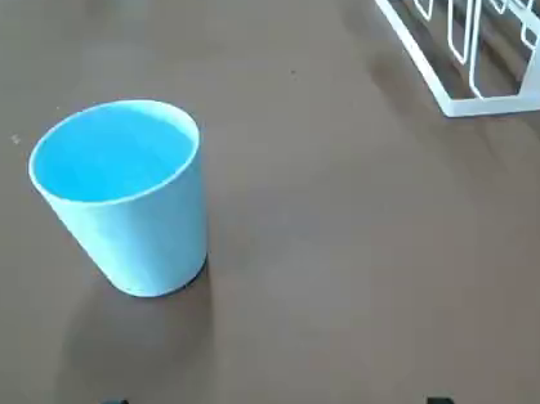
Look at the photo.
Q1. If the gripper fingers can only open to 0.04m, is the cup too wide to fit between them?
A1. Yes.

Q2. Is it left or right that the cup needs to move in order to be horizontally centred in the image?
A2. Right.

